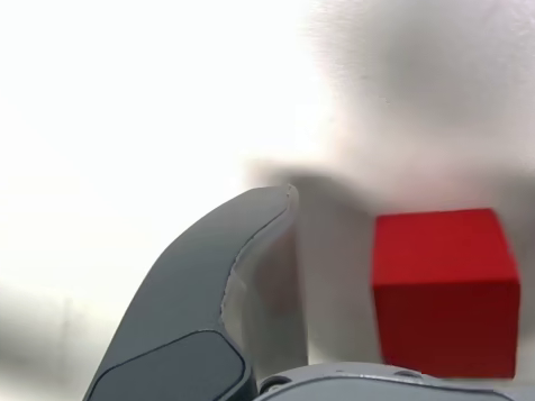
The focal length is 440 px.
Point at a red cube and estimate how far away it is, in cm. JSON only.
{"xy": [446, 285], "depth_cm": 12.0}
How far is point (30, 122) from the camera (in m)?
0.17
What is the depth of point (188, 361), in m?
0.07
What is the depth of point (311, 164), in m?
0.15
